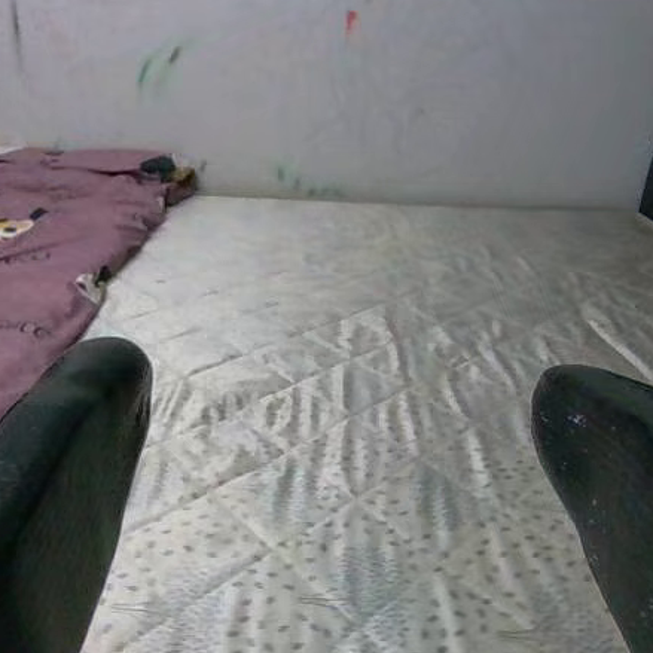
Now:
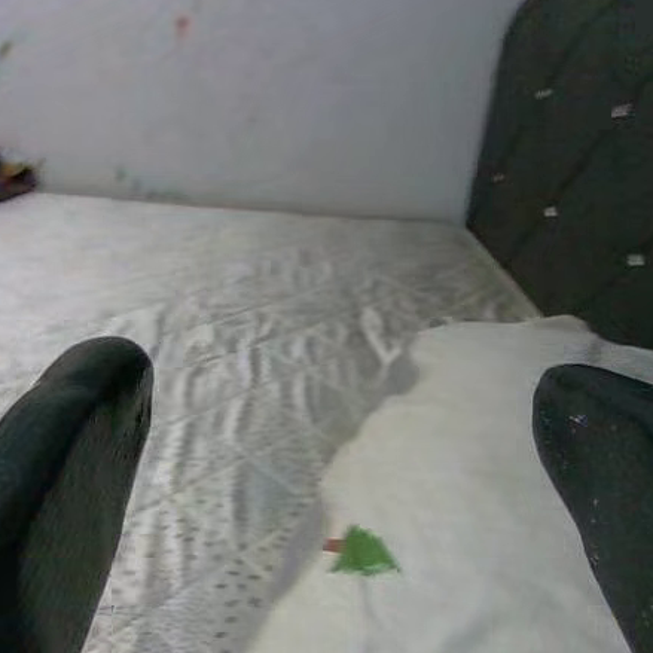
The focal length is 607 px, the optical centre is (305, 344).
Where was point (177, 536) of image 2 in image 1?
[529, 553]
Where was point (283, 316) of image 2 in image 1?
[506, 315]
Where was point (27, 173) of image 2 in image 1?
[192, 176]
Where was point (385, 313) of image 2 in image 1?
[607, 309]
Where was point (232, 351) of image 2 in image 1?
[476, 354]
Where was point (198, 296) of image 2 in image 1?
[412, 297]
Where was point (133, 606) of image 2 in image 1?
[526, 629]
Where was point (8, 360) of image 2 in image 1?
[266, 369]
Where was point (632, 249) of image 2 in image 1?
out of view
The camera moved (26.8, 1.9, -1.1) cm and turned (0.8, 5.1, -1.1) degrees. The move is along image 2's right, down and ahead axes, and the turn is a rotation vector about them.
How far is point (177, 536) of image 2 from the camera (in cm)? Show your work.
Match in image 1: (529, 553)
Lens distortion: small
With the camera's turn undone = (529, 553) rotated by (-0.8, -5.1, 1.1) degrees = (466, 560)
Disparity in x = 466 - 177 = 289 px
Pixels from centre = 466 - 305 = 161 px
Depth = (focal length · move right - pixels from centre · move ahead) / disparity = (607 · 26.8 - 161 · (-1.1)) / 289 = (16267.6 - (-177.1)) / 289 = 16444.7 / 289 = 56.9 cm
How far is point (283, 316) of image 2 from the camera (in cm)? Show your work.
Match in image 1: (506, 315)
Lens distortion: small
With the camera's turn undone = (506, 315) rotated by (-0.8, -5.1, 1.1) degrees = (448, 327)
Disparity in x = 448 - 283 = 165 px
Pixels from centre = 448 - 305 = 143 px
Depth = (focal length · move right - pixels from centre · move ahead) / disparity = (607 · 26.8 - 143 · (-1.1)) / 165 = (16267.6 - (-157.3)) / 165 = 16424.9 / 165 = 99.5 cm
